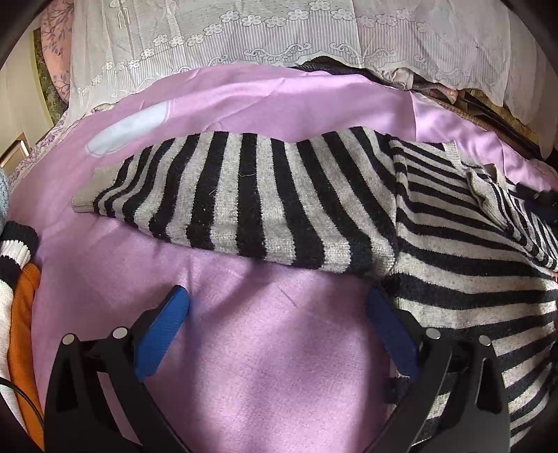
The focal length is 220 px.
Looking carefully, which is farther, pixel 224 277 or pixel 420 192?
pixel 420 192

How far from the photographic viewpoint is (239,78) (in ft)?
1.090

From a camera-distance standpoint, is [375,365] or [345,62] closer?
[375,365]

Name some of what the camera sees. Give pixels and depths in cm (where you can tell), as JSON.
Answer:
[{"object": "orange garment", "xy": [23, 330]}, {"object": "striped sweater", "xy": [348, 216], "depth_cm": 13.1}, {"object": "lace curtain", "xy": [279, 31]}]

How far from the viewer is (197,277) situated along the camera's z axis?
0.113 m

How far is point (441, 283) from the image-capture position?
103mm

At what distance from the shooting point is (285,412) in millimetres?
73

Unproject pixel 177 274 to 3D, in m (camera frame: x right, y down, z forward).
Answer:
(-0.059, 0.027, 0.114)

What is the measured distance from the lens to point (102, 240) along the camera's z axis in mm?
124

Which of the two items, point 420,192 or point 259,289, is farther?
point 420,192

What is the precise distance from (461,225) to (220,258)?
0.194 meters

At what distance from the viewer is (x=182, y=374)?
0.258ft

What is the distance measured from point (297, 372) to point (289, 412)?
22 millimetres

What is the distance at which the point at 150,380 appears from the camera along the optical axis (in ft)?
0.240

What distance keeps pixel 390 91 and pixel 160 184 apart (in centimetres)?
45.2

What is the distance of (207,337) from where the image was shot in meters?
0.093

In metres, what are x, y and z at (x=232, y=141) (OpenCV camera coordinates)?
(-0.042, -0.079, 0.183)

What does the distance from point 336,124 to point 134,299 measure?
0.277 m
